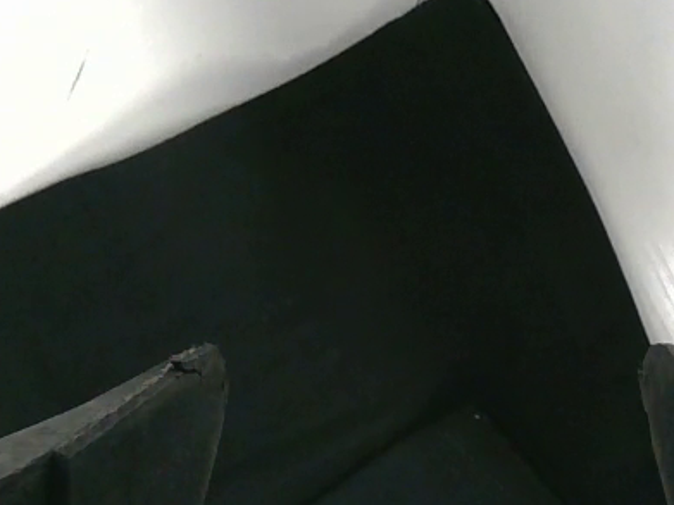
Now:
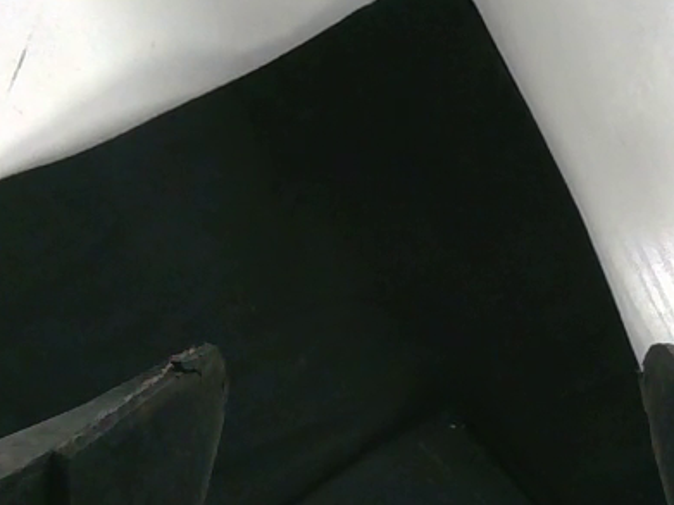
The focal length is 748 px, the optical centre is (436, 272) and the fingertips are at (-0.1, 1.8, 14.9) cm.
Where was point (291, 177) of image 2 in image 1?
[325, 179]
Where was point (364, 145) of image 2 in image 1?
[394, 149]
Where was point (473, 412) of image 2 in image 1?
[495, 405]
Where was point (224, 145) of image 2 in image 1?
[265, 149]
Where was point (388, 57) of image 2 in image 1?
[417, 66]
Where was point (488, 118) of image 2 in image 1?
[511, 123]
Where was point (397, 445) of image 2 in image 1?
[424, 435]
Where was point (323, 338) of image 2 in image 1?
[354, 332]
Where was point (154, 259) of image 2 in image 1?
[197, 257]
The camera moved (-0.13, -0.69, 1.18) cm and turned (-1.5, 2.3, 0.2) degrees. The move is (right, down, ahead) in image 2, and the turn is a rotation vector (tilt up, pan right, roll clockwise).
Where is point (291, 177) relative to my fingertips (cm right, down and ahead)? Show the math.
Match in image 1: (325, 179)
Lens distortion: small
Corrected for the turn = (325, 179) rotated by (1.5, -2.3, -0.2) degrees = (293, 159)
Disparity in y = 159 - 177 = -18 px
Pixels from centre = 159 - 272 = -113 px
Depth = (focal length * move down - pixels from centre * move ahead) / disparity = (748 * (-0.69) - (-113) * 1.18) / (-18) = (-516.12 - (-133.34)) / (-18) = -382.78 / (-18) = 21.3 cm
Right of the camera = (x - centre x) * depth / focal length = (291 - 436) * 21.3 / 748 = -4.1 cm
Down from the camera = (y - centre y) * depth / focal length = (177 - 272) * 21.3 / 748 = -2.7 cm
From the fingertips = (right, down, depth) - fingertips = (-4.1, -2.7, 21.3) - (-0.1, 1.8, 14.9) = (-4.0, -4.5, 6.4) cm
Between the fingers? no
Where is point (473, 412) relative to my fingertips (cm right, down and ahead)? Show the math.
Match in image 1: (495, 405)
Lens distortion: small
Corrected for the turn = (495, 405) rotated by (1.5, -2.3, -0.2) degrees = (465, 384)
Disparity in y = 384 - 412 = -28 px
Pixels from centre = 384 - 272 = 112 px
Depth = (focal length * move down - pixels from centre * move ahead) / disparity = (748 * (-0.69) - 112 * 1.18) / (-28) = (-516.12 - 132.16) / (-28) = -648.28 / (-28) = 23.2 cm
Right of the camera = (x - centre x) * depth / focal length = (473 - 436) * 23.2 / 748 = 1.1 cm
Down from the camera = (y - centre y) * depth / focal length = (412 - 272) * 23.2 / 748 = 4.3 cm
From the fingertips = (right, down, depth) - fingertips = (1.1, 4.3, 23.2) - (-0.1, 1.8, 14.9) = (1.2, 2.5, 8.3) cm
Between the fingers? no
